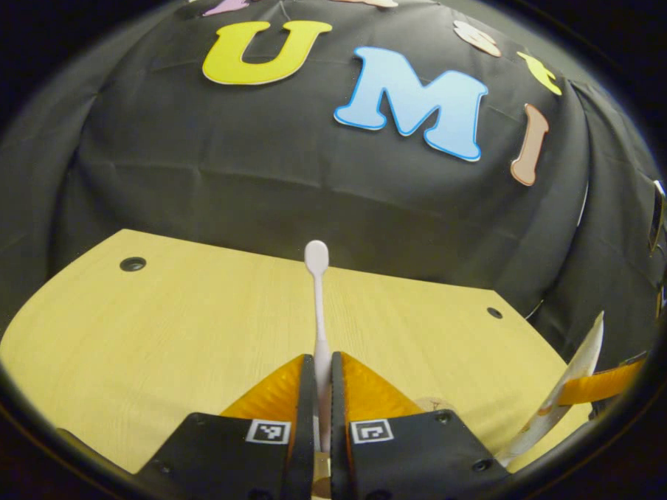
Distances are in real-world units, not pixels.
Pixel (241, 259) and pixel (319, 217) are 22.6cm apart.
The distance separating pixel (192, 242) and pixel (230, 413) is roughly 60.8cm.
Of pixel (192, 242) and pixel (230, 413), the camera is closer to pixel (230, 413).
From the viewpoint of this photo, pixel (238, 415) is 6.6cm away.
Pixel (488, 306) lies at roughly 58.9cm from the camera.
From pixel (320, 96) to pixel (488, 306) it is 81.0cm.
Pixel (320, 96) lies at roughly 47.9cm from the camera.
